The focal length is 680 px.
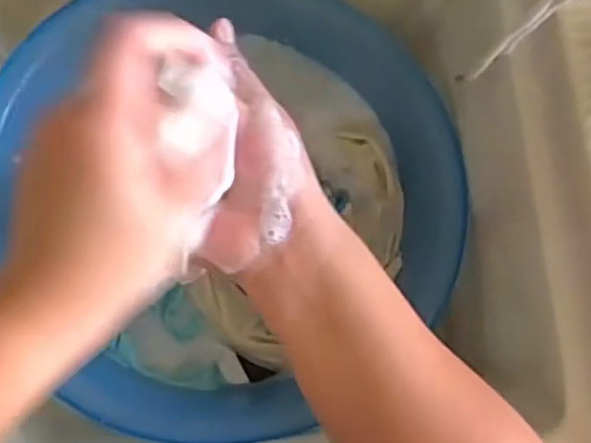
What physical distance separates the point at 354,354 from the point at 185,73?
0.14m

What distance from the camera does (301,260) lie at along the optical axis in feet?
1.00

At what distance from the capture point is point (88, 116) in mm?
252

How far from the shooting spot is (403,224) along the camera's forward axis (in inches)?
23.39

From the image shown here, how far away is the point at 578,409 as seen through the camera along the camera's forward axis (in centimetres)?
42.8

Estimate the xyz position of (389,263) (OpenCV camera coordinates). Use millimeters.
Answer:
(81, 36, 581)

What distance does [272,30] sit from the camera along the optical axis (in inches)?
23.13

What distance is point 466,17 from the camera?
1.680ft

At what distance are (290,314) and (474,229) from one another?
27.3cm

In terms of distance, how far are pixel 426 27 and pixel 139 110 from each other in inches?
15.64

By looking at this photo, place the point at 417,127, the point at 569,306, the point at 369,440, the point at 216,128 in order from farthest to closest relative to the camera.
the point at 417,127
the point at 569,306
the point at 369,440
the point at 216,128

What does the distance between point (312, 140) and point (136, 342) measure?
22.5cm

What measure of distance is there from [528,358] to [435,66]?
24.8 cm

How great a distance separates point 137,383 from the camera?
54.9 cm

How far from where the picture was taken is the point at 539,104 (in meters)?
0.43

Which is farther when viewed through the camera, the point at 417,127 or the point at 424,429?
the point at 417,127

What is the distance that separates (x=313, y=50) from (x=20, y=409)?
0.42 metres

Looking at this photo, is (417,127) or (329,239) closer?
(329,239)

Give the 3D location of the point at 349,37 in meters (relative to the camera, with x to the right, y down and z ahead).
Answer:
(0.046, -0.157, 0.575)

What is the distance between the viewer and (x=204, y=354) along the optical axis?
56.4 cm

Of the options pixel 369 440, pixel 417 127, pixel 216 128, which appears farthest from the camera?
pixel 417 127

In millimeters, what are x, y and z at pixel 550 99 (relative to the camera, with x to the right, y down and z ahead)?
(161, -78, 425)

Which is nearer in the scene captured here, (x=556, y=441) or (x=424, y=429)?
(x=424, y=429)
